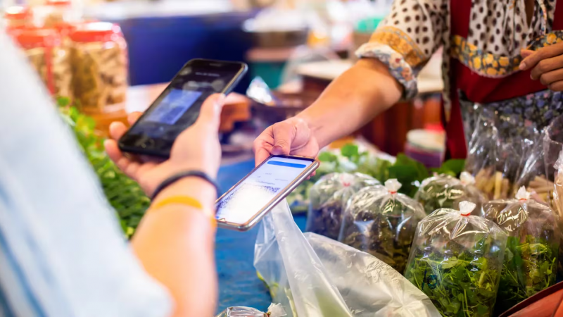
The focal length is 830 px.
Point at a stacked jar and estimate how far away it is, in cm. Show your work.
Pixel: (99, 67)
Edge pixels: (96, 22), (101, 112)
Apparent span = sqrt((101 - 96)**2 + (112 - 22)**2) = 90 px
Physical span ~ 20.6 cm
Distance = focal length * physical span / apparent span = 830 * 20.6 / 90 = 190.0 cm
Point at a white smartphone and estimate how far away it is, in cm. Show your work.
Pixel: (262, 191)
Edge pixels: (217, 223), (314, 158)
Apparent span = sqrt((314 - 217)**2 + (223 - 158)**2) = 117 px
Physical span ~ 13.4 cm
Distance = focal length * physical span / apparent span = 830 * 13.4 / 117 = 95.1 cm
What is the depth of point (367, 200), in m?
1.126
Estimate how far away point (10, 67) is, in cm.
66.6
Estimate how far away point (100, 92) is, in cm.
192.3
